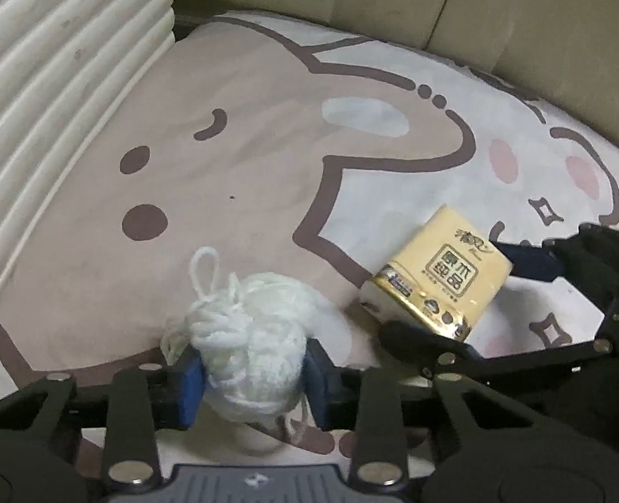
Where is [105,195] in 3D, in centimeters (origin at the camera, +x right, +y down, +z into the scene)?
(-11.7, -3.3, 22.3)

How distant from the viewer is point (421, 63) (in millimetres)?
340

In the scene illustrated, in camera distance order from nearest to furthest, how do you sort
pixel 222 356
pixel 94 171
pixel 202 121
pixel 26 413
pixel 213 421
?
pixel 26 413 < pixel 222 356 < pixel 213 421 < pixel 94 171 < pixel 202 121

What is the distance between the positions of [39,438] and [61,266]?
15.9 centimetres

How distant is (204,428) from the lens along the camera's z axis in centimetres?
16.7

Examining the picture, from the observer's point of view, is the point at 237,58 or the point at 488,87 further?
the point at 488,87

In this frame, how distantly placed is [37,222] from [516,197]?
0.321 metres

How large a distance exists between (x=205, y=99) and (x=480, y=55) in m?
0.261

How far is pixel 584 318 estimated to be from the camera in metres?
0.244

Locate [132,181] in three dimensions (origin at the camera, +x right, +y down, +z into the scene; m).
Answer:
(-0.103, -0.042, 0.229)

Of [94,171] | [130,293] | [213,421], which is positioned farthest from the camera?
[94,171]

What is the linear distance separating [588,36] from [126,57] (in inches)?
15.61

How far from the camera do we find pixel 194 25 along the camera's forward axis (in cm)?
34.0

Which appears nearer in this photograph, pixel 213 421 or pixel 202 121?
pixel 213 421

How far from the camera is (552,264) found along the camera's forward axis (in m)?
0.199

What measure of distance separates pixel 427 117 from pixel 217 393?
262 mm

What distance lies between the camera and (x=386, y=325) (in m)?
0.198

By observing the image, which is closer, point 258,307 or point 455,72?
point 258,307

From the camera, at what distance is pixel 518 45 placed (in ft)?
1.070

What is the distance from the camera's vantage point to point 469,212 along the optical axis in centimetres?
26.5

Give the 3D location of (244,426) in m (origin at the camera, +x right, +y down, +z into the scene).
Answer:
(-0.027, 0.076, 0.171)

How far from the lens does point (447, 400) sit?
8.8cm

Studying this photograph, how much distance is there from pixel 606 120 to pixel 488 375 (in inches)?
15.13
